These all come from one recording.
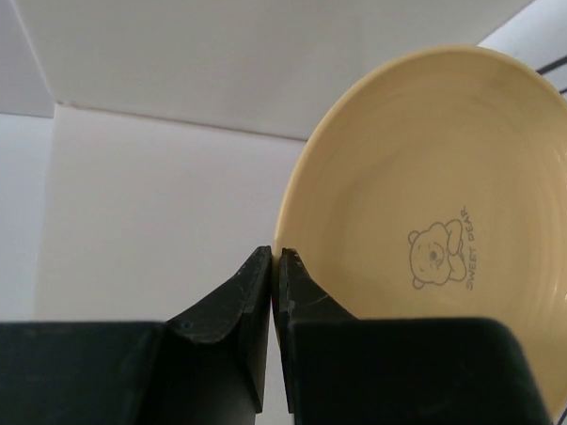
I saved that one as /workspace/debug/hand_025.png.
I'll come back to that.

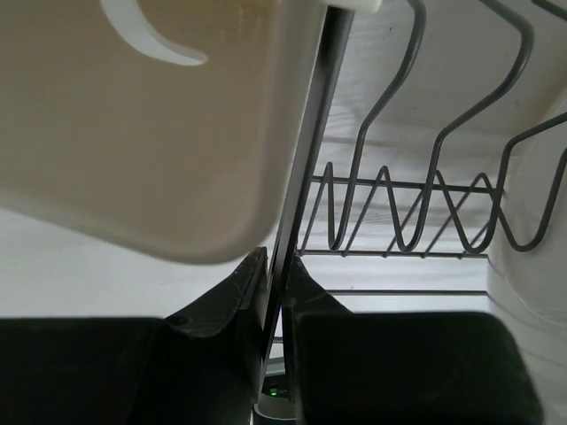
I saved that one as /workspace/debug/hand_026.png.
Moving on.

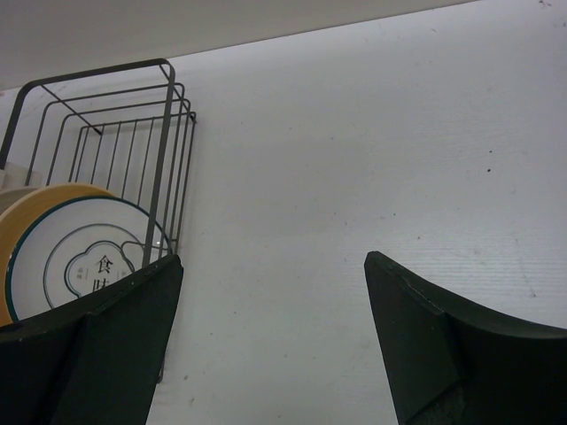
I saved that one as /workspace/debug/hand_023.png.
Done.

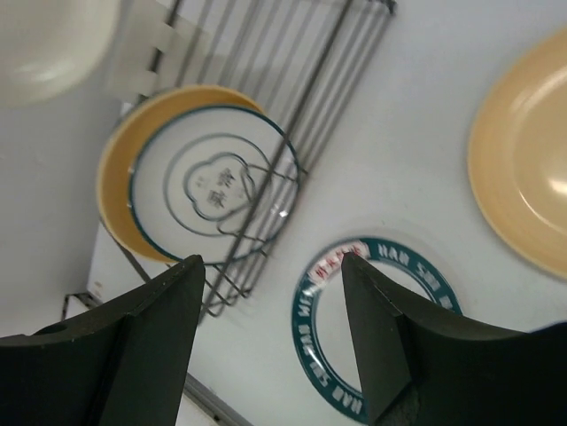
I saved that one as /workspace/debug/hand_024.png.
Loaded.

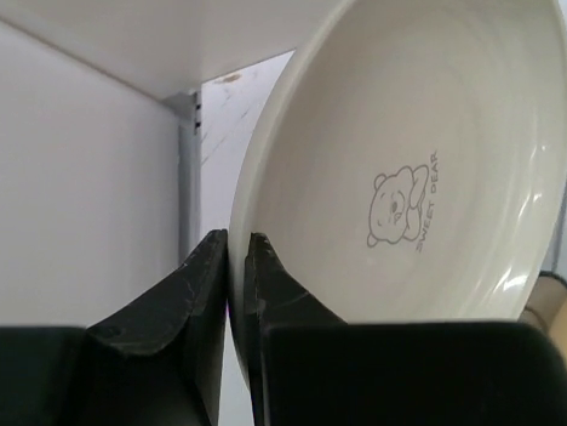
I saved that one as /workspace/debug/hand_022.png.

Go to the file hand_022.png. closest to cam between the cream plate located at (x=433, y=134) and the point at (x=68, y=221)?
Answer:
The cream plate located at (x=433, y=134).
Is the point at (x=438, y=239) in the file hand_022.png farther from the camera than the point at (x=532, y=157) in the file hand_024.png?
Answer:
No.
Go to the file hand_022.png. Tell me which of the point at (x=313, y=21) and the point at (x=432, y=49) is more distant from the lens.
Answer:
The point at (x=313, y=21).
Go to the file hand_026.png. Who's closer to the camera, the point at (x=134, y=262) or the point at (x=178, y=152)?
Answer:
The point at (x=178, y=152).
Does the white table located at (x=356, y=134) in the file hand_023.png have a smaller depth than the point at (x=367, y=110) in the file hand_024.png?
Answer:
No.
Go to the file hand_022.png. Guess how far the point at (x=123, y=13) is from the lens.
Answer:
21.4 inches.
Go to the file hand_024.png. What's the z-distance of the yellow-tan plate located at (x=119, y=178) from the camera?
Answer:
12.6 inches.
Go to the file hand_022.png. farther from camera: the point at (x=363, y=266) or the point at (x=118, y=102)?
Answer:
The point at (x=118, y=102).
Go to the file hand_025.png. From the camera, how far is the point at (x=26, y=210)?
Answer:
22.6 inches.
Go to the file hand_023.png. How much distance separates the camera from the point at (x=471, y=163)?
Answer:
15.9 inches.
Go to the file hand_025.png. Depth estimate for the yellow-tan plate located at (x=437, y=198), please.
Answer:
7.2 inches.
